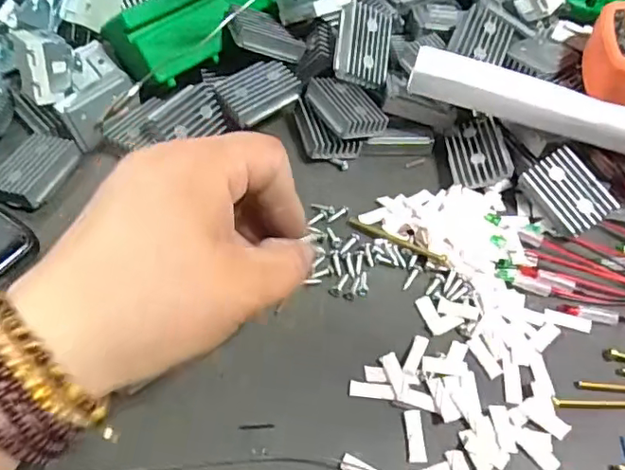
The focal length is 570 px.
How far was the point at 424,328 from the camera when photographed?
0.277 metres

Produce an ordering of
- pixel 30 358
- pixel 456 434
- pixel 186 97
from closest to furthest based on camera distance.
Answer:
pixel 30 358, pixel 456 434, pixel 186 97

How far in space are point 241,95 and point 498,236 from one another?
17.1 cm

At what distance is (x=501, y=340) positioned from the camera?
27.2 centimetres

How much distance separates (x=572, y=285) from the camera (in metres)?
0.291

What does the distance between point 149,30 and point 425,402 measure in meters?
0.259

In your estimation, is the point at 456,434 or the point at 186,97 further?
the point at 186,97

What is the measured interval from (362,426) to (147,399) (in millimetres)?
95

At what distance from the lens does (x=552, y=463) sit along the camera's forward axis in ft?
0.782

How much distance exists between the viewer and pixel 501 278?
0.292 meters

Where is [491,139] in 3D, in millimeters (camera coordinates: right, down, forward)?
(107, -57, 340)

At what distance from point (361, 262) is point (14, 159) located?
0.668 ft

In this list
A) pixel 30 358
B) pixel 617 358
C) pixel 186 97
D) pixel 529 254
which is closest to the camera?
pixel 30 358

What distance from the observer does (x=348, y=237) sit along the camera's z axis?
30.8cm

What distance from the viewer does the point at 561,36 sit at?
14.11 inches

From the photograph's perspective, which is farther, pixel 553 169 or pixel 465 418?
pixel 553 169

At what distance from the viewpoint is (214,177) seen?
0.639ft

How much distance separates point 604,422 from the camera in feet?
0.822

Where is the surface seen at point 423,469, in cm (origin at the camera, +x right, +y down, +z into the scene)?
(4.6, 9.7, 23.5)

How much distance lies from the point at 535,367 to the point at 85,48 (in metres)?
0.320

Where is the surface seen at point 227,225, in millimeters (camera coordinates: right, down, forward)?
(-29, -3, 197)

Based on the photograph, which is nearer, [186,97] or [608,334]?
[608,334]

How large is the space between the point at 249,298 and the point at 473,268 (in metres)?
0.142
